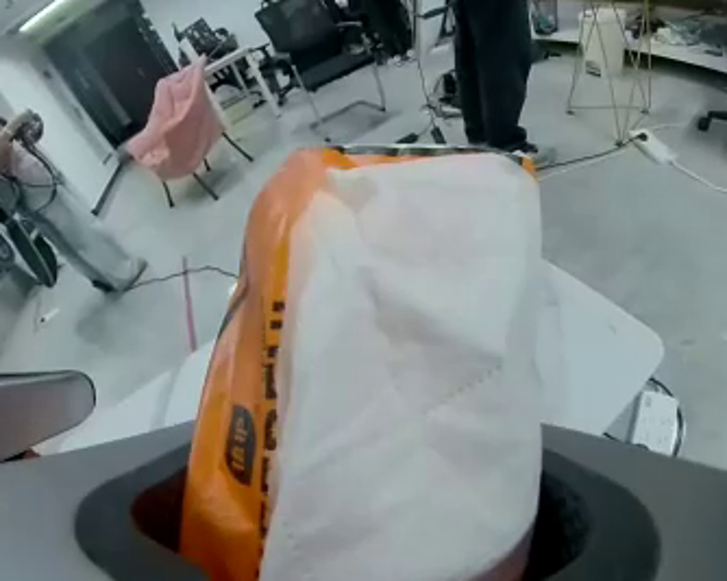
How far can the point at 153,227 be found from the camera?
221.6cm

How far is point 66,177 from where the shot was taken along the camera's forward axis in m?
2.87

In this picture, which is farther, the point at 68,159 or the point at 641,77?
the point at 68,159

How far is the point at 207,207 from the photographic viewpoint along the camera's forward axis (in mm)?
2056

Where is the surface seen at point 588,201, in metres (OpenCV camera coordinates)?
(0.818, -0.307, 1.029)

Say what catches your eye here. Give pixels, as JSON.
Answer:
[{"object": "orange tissue pack", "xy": [379, 342]}]

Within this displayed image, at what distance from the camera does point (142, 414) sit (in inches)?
21.09

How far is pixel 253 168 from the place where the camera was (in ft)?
7.26

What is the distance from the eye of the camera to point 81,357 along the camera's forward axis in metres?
1.50

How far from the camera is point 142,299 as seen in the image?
5.331 ft

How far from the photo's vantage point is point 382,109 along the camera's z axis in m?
2.14

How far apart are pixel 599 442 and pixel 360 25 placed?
237.6 centimetres

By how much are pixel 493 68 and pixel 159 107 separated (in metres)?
2.42

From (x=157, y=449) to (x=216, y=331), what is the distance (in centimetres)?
130.8

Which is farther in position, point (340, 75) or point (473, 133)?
point (340, 75)

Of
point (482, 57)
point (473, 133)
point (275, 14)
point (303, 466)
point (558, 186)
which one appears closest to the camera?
point (303, 466)

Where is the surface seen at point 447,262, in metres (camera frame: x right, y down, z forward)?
(0.017, -0.005, 0.064)
